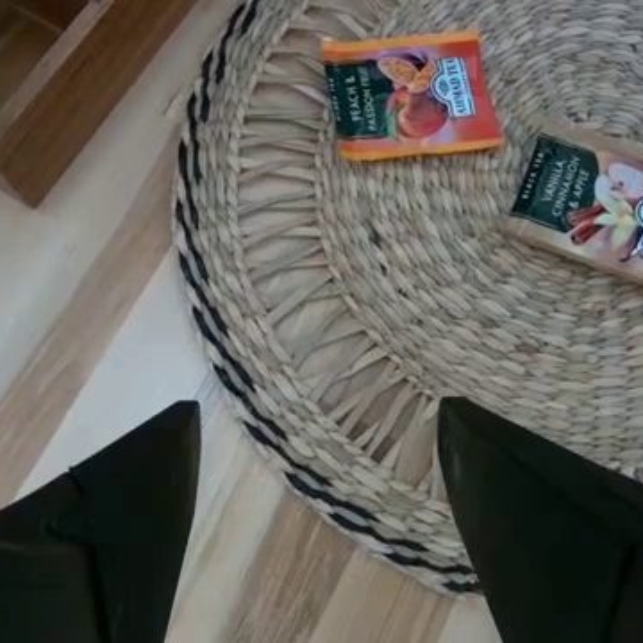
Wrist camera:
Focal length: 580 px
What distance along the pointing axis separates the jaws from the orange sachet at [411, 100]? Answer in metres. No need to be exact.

0.19

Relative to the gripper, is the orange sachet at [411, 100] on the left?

No.

